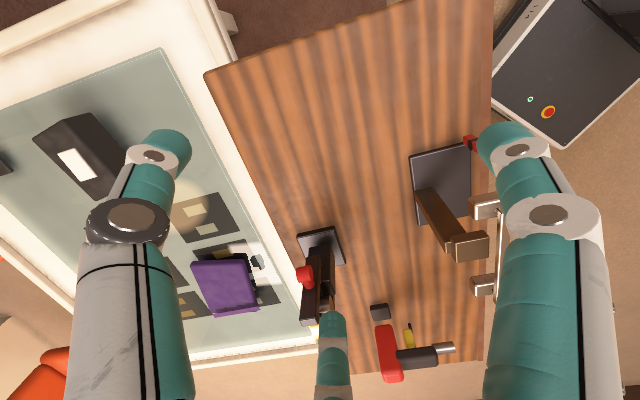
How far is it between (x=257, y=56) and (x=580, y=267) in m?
0.51

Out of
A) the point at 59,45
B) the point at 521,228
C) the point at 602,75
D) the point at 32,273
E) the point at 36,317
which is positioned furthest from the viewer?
the point at 36,317

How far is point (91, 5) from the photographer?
62.2 cm

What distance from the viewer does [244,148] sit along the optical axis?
0.54 metres

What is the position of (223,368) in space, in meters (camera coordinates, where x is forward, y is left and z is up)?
(2.545, 0.953, -1.665)

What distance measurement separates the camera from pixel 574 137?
3.427 feet

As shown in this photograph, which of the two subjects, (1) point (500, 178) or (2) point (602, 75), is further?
(2) point (602, 75)

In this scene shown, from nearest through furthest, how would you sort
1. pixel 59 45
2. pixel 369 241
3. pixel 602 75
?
pixel 369 241 → pixel 59 45 → pixel 602 75

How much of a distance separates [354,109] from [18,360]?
3.47 metres

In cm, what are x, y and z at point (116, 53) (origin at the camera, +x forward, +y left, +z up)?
(70.4, 55.6, 40.0)

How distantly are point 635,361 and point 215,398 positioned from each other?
4.07m

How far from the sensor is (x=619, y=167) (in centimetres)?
136.4

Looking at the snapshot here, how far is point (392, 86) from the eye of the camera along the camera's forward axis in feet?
1.53

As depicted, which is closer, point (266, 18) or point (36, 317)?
point (266, 18)

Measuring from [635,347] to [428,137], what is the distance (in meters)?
3.23

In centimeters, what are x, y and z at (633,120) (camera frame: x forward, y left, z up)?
(124.1, -151.1, 38.3)

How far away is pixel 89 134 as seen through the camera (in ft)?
2.37

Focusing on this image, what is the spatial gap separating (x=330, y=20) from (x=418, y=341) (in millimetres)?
1264

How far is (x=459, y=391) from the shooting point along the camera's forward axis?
2.63 m

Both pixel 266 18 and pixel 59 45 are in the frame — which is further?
pixel 266 18

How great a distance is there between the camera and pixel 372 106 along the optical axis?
486 mm

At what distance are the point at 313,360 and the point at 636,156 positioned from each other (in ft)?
8.71

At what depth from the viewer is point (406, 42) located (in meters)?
0.43
